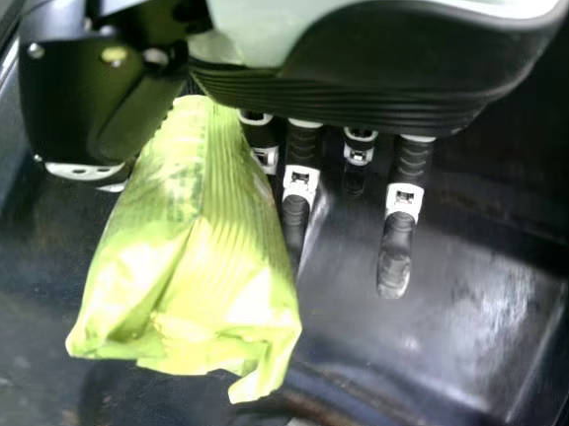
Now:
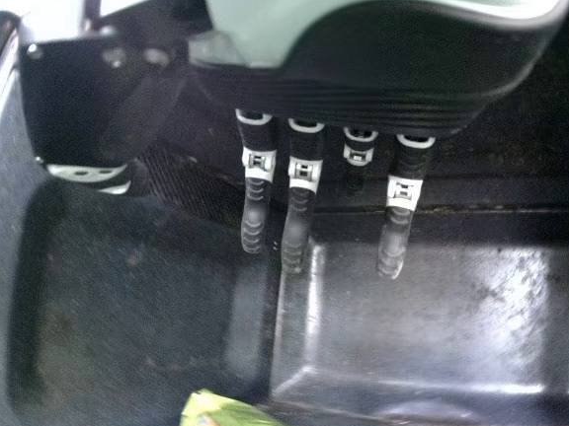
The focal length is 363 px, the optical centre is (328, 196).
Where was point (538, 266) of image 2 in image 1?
[525, 289]
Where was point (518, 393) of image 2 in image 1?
[459, 400]
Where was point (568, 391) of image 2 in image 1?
[507, 419]
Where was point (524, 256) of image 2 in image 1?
[514, 274]
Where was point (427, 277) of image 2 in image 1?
[417, 259]
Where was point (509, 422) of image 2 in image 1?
[440, 423]
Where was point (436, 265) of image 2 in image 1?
[429, 251]
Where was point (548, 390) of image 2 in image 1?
[489, 411]
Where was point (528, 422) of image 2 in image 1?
out of view
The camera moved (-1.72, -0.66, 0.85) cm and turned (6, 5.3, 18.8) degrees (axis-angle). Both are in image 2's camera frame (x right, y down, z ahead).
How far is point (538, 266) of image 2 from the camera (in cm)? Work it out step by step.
In image 1: (525, 289)
Lens distortion: too large to triangulate
Depth ≈ 27.4 cm
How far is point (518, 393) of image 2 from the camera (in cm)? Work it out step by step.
In image 1: (459, 400)
Lens distortion: too large to triangulate
Depth ≈ 24.6 cm
